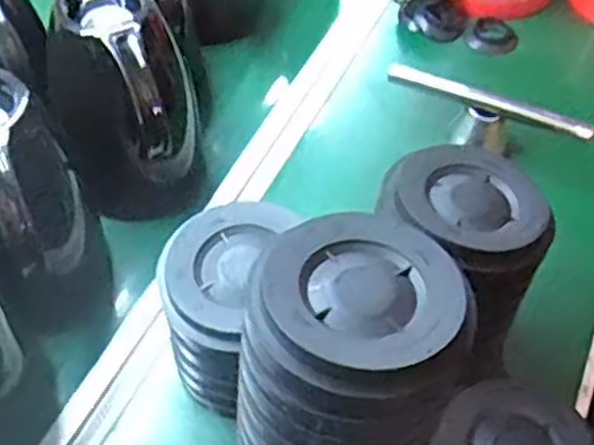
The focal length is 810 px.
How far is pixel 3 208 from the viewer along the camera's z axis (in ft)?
1.771

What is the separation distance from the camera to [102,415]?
63.5 cm

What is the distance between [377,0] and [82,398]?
59.4 cm

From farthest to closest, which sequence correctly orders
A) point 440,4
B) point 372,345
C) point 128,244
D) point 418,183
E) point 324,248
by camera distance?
1. point 440,4
2. point 128,244
3. point 418,183
4. point 324,248
5. point 372,345

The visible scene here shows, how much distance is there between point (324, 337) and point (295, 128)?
0.459 m

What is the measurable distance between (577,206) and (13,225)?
52.1cm

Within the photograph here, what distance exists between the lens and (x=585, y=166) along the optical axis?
777 mm

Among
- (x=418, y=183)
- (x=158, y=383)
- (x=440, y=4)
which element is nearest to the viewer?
(x=418, y=183)

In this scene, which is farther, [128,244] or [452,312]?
[128,244]

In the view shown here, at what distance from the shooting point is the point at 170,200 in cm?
76.9

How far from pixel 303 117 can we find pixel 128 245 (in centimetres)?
23.0

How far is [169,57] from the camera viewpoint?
0.692 m

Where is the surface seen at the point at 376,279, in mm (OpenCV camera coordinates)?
(43, 31, 439)

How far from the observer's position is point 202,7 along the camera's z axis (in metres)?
0.861

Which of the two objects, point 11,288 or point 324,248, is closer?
point 324,248

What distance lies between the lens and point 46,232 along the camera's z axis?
624 mm

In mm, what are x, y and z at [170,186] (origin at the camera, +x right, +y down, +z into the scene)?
(-119, -34, 767)

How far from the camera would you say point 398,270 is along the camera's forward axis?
1.468ft

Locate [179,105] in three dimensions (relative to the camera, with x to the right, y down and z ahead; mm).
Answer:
(-103, -103, 715)

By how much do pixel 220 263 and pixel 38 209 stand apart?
0.494ft

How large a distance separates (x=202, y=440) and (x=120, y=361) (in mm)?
95

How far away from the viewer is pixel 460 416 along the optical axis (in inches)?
23.63

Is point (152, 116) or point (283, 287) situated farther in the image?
point (152, 116)
